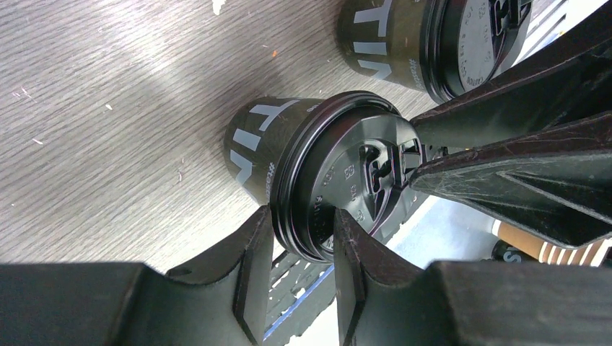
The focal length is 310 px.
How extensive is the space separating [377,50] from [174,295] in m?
0.20

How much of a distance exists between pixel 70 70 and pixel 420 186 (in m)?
0.17

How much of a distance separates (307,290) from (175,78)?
234 mm

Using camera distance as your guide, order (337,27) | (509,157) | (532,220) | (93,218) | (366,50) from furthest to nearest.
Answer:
(337,27)
(366,50)
(93,218)
(532,220)
(509,157)

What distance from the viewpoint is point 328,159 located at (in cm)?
12.6

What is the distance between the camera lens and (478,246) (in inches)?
23.94

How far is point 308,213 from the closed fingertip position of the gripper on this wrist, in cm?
2.1

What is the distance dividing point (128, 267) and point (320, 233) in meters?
0.11

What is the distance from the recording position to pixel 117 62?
157 mm

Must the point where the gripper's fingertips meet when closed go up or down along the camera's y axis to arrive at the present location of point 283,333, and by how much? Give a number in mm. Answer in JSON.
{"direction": "down", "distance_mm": 141}

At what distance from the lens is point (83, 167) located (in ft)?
0.53

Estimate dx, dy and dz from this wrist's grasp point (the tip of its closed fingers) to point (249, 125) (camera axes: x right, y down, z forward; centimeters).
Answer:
(-2.9, -4.6, 2.7)

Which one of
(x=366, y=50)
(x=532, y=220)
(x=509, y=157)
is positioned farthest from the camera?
(x=366, y=50)

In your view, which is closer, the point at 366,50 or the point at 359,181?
the point at 359,181

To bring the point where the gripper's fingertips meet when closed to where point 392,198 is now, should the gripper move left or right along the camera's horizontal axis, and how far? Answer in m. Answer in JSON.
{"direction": "right", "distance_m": 0.049}

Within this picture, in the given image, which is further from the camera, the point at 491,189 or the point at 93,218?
the point at 93,218

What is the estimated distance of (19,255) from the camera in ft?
0.52

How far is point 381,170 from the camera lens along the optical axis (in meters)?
0.15

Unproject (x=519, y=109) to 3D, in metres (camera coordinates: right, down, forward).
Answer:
(0.100, -0.030, 0.144)

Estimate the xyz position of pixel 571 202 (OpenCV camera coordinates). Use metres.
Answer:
(0.108, 0.011, 0.125)

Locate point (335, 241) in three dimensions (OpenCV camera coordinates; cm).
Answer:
(1.0, 2.1, 9.9)

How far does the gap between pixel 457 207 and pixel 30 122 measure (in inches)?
19.91

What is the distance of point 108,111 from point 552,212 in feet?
0.73

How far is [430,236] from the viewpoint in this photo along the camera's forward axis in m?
0.46

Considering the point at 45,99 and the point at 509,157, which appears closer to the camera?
the point at 509,157

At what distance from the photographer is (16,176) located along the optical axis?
14.6 centimetres

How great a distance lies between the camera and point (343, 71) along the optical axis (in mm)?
254
